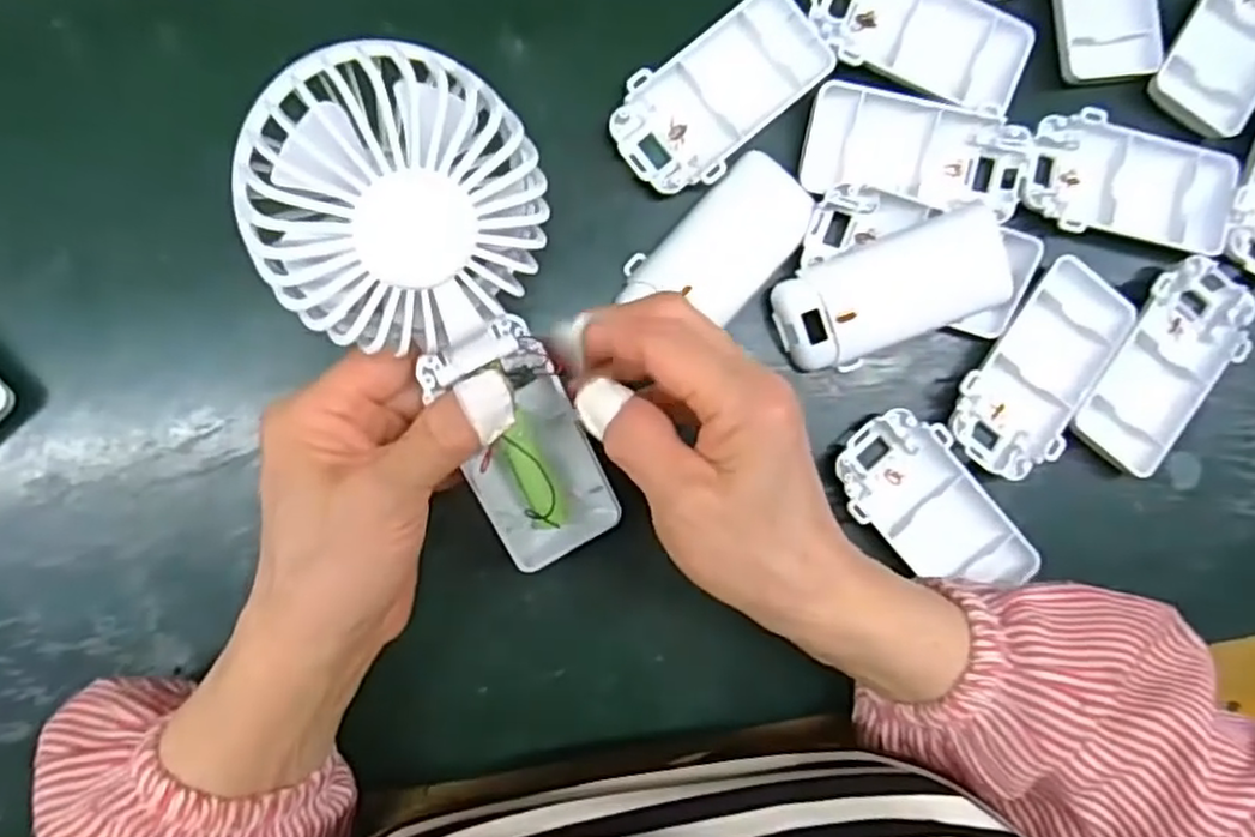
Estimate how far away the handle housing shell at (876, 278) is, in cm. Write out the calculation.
Edges: (779, 337), (1005, 245)
True size ≈ 10.0 cm
Apparent size = √((1005 − 779)² + (337 − 245)²) = 244 px
Focal length ≈ 830 px
Depth = focal length × true size / apparent size = 830 × 10.0 / 244 = 34.0 cm
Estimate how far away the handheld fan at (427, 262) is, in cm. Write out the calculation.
Edges: (250, 108), (621, 519)
True size ≈ 17.9 cm
Apparent size = √((621 − 250)² + (519 − 108)²) = 554 px
Depth = focal length × true size / apparent size = 830 × 17.9 / 554 = 26.8 cm
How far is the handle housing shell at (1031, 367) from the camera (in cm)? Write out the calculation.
Edges: (1111, 286), (975, 463)
True size ≈ 9.6 cm
Apparent size = √((1111 − 975)² + (463 − 286)²) = 223 px
Depth = focal length × true size / apparent size = 830 × 9.6 / 223 = 35.7 cm
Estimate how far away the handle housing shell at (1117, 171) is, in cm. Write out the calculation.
Edges: (1030, 155), (1233, 201)
True size ≈ 9.0 cm
Apparent size = √((1233 − 1030)² + (201 − 155)²) = 208 px
Depth = focal length × true size / apparent size = 830 × 9.0 / 208 = 35.9 cm
